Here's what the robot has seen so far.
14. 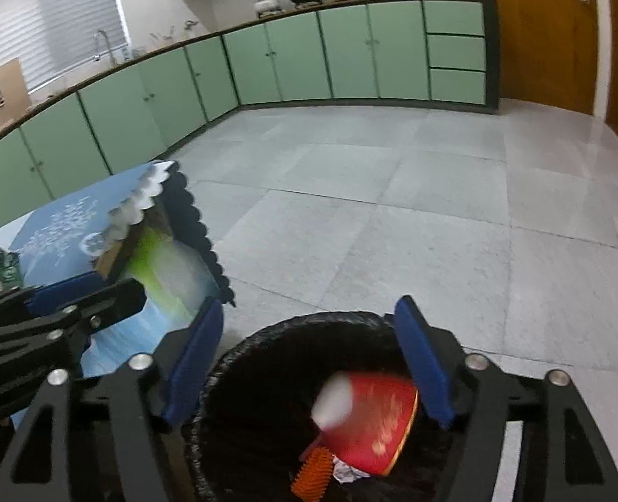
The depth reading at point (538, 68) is 1.47m.
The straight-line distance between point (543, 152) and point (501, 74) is 1.00m.
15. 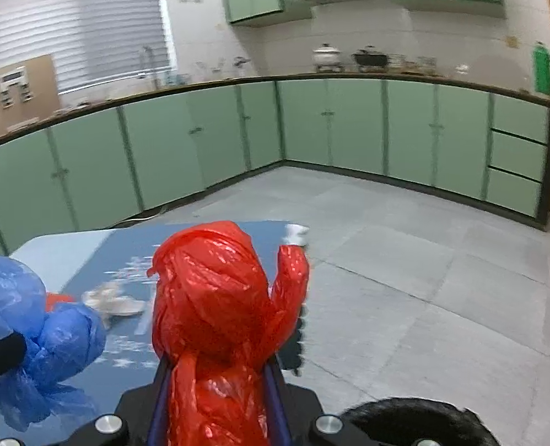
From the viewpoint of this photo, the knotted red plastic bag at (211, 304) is 0.09m away.
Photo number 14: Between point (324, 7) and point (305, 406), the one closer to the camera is point (305, 406).
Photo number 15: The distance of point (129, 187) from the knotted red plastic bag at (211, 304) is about 1.95m.
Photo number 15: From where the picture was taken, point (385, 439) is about 0.44m away.
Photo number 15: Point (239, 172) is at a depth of 2.47m.
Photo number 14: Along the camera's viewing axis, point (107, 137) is 1.53m out.
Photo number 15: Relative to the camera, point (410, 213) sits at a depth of 1.81m.
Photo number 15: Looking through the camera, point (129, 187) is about 1.84m away.
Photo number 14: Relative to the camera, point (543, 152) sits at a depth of 1.13m.
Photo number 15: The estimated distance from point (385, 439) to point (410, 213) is 1.54m.
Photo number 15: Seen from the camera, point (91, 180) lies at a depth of 1.66m.
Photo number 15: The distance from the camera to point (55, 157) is 1.47m.
